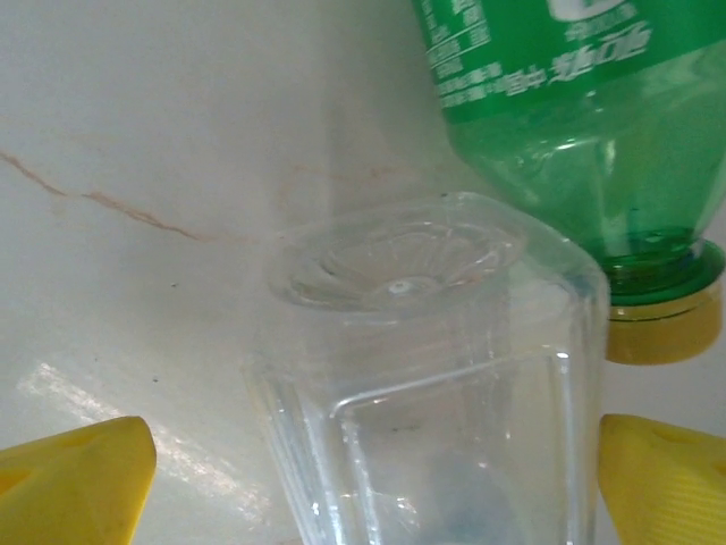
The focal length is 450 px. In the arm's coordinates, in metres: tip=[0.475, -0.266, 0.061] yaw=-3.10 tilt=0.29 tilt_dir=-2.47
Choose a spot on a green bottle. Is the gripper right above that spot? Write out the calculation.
Green bottle: at (583, 105)
Where the gripper would land: (342, 365)
Gap right in the image ≈ 0.028 m
Gap up in the image ≈ 0.064 m
Image right, in the arm's axes = (cos(yaw), sin(yaw)) = (cos(-3.10), sin(-3.10)) = (-0.999, -0.042)
Image up, in the arm's axes = (-sin(yaw), cos(yaw)) = (0.042, -0.999)
Move = gap right × image right + gap up × image up = 0.028 × (-0.999, -0.042) + 0.064 × (0.042, -0.999) = (-0.025, -0.065) m
Goal = tip + move = (0.475, -0.266) + (-0.025, -0.065) = (0.450, -0.331) m
Length of the move = √((-0.025)² + (-0.065)²) = 0.070 m
Lined up (within 0.02 m)? 0.070 ≥ 0.02, so no
